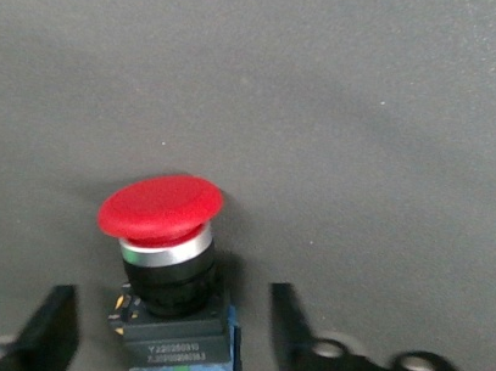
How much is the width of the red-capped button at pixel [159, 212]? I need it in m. 0.038 meters
